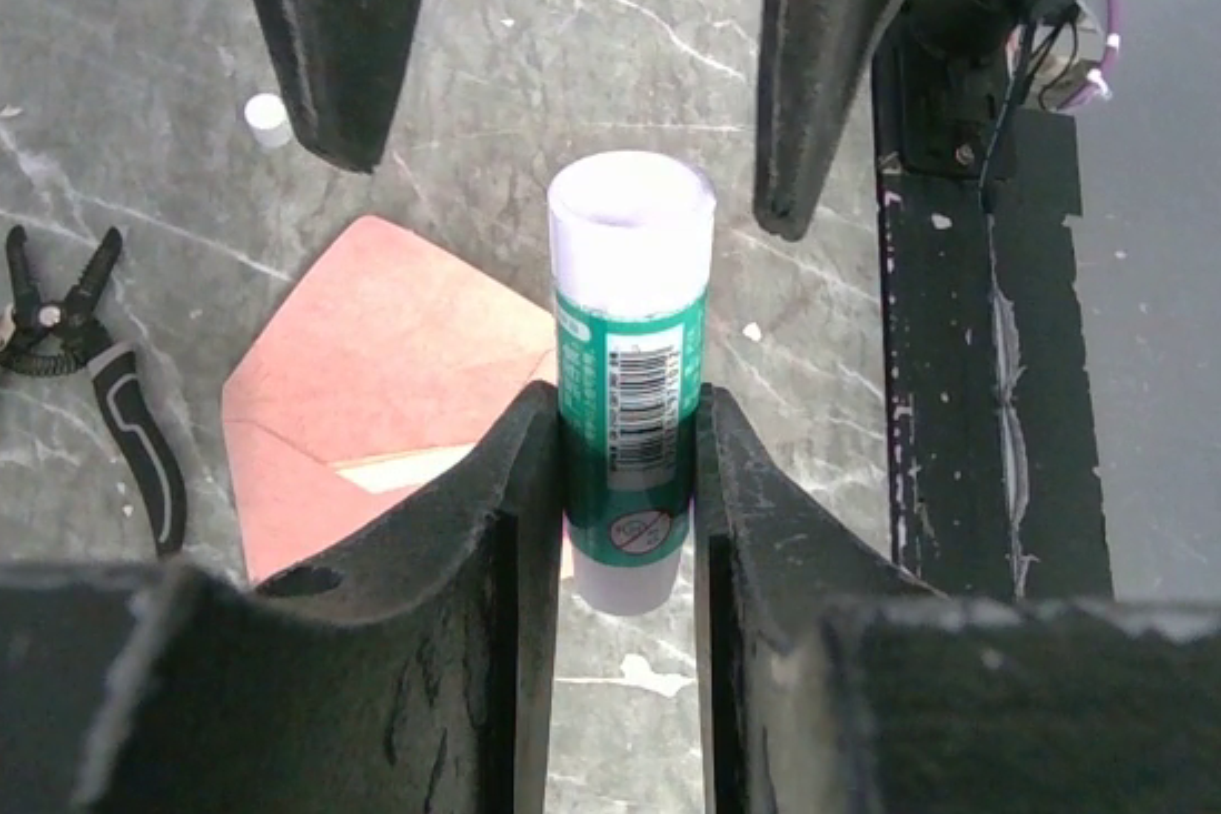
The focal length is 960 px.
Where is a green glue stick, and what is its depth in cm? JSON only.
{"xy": [630, 339], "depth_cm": 11.6}
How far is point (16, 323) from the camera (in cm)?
43.3
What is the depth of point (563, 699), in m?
0.058
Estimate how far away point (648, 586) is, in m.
0.074
